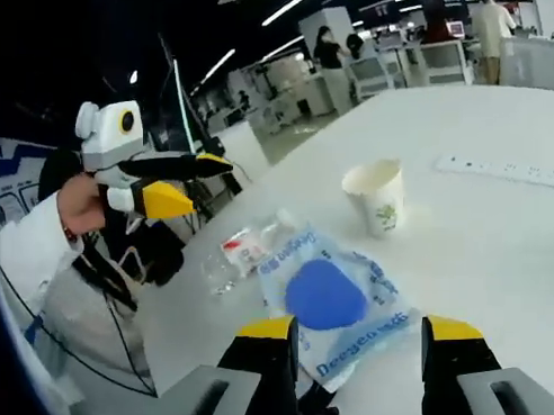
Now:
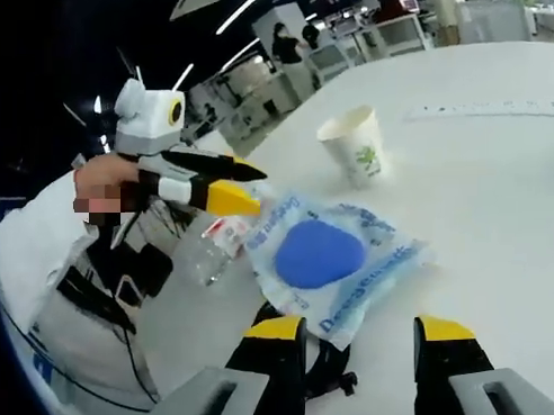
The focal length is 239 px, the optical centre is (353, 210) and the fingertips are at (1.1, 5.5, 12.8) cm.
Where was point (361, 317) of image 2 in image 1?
[352, 369]
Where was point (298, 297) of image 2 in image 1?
[303, 336]
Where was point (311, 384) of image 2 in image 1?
[302, 408]
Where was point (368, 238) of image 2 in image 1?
[373, 295]
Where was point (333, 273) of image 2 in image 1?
[336, 320]
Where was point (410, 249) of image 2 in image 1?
[407, 317]
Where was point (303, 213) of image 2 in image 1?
[317, 251]
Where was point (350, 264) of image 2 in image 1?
[353, 315]
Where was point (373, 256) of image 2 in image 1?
[374, 314]
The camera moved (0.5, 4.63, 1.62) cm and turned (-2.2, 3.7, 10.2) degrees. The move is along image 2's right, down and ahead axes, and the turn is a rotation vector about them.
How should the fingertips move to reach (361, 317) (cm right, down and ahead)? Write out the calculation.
Same point in image 1: (352, 369)
Lens distortion: too large to triangulate
Depth by eye ≈ 13.7 cm
Right of the camera ≈ 0.5 cm
Down from the camera ≈ 6.6 cm
From the fingertips = (right, down, depth) - fingertips = (0.5, 6.6, 13.7) - (1.1, 5.5, 12.8) = (-0.6, 1.1, 0.9) cm
Would closing now pinch that exact spot? maybe
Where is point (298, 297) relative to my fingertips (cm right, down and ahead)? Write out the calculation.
Same point in image 1: (303, 336)
Lens distortion: too large to triangulate
Depth by eye ≈ 18.6 cm
Right of the camera ≈ -4.5 cm
Down from the camera ≈ 7.2 cm
From the fingertips = (right, down, depth) - fingertips = (-4.5, 7.2, 18.6) - (1.1, 5.5, 12.8) = (-5.6, 1.7, 5.8) cm
Would closing now pinch that exact spot? no
